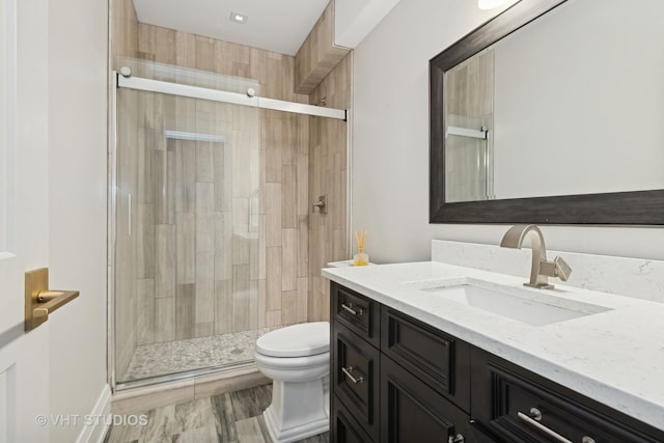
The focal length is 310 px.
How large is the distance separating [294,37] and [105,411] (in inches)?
116

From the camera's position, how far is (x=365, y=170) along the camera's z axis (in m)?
2.24

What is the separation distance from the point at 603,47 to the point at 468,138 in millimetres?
536

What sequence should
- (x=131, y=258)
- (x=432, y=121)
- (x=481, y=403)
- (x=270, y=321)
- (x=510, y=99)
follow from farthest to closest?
(x=270, y=321), (x=131, y=258), (x=432, y=121), (x=510, y=99), (x=481, y=403)

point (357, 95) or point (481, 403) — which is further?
point (357, 95)

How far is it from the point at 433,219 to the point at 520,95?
0.65 metres

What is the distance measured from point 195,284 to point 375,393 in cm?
143

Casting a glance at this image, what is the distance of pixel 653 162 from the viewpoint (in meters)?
0.85

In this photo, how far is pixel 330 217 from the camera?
272cm

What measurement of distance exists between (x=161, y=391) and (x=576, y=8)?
8.44 feet

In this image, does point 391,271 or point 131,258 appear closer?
point 391,271

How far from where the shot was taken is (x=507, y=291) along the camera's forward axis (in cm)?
103

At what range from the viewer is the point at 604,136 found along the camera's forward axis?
3.14ft

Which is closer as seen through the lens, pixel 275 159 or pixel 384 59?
pixel 384 59

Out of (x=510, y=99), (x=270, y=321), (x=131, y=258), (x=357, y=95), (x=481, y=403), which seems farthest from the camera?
(x=270, y=321)

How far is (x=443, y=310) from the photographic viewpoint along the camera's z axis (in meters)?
0.75

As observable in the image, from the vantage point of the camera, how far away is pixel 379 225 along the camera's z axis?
2.07m

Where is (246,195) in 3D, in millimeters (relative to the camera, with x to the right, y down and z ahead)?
(-574, -174, 2107)

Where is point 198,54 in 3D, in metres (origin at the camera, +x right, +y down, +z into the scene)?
(-1.16, -1.46, 2.74)

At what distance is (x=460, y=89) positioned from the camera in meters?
1.46

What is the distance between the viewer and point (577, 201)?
3.31ft

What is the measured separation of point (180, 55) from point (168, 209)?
1.56 meters

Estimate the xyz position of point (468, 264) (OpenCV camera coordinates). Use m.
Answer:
(0.59, 0.18, 1.35)
